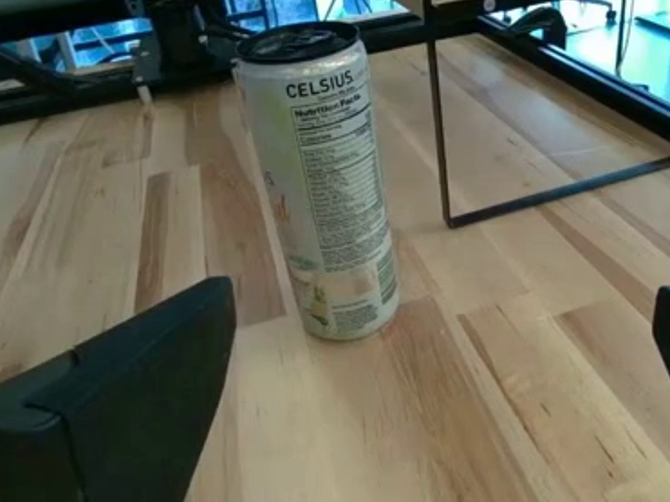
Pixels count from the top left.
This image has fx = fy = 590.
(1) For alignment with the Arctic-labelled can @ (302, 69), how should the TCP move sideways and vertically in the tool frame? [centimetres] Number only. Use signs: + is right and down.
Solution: -5, -3
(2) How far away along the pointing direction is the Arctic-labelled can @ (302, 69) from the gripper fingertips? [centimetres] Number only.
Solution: 14
